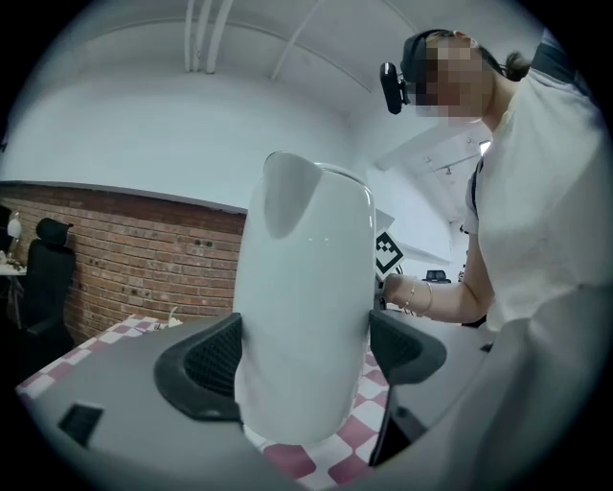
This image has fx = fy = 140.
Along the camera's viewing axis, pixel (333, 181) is 7.5 centimetres out.
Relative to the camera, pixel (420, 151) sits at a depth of 94.3 centimetres.
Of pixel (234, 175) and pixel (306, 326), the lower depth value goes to pixel (306, 326).
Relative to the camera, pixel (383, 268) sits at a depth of 21.1 centimetres.
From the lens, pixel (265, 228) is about 7.6 centimetres away.
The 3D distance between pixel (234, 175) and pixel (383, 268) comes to 93.3 centimetres.
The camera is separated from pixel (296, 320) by 6.6 centimetres.
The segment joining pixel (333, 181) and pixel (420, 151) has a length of 153.3 centimetres.
